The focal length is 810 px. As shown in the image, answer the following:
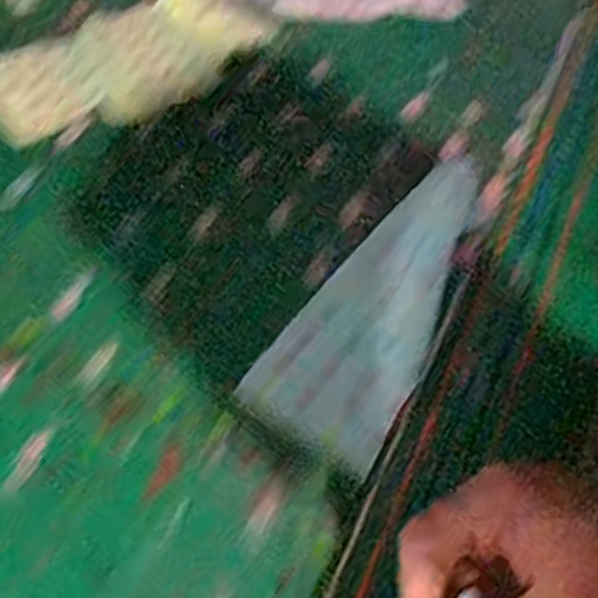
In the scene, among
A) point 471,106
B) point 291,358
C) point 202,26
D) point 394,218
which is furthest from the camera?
point 202,26

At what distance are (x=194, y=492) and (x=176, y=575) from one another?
0.052 m

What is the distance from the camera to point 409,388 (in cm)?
57.1

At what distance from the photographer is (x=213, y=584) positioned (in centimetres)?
48.9

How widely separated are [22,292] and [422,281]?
0.306 m

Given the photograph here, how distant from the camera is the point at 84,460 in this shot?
0.533 metres

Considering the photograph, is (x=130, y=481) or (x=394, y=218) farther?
(x=394, y=218)

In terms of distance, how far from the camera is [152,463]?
0.531m

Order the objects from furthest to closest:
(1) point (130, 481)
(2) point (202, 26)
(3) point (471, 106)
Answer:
(2) point (202, 26), (3) point (471, 106), (1) point (130, 481)

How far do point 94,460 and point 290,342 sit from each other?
0.163 metres

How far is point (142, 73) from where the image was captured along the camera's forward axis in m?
0.783

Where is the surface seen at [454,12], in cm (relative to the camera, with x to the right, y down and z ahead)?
(17.5, -32.2, 89.2)

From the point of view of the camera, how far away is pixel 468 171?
0.727 metres

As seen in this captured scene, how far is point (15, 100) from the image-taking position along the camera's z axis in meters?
0.746

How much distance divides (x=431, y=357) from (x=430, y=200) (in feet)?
0.548

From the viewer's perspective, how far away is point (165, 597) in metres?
0.486

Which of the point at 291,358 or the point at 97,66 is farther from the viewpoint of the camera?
the point at 97,66

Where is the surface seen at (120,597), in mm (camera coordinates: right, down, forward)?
(-106, 178, 488)

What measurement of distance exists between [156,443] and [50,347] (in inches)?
4.15

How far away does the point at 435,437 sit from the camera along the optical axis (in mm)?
552

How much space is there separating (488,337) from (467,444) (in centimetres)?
10.0

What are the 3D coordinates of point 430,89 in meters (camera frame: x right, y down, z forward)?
(0.126, -0.201, 0.766)

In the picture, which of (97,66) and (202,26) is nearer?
(97,66)
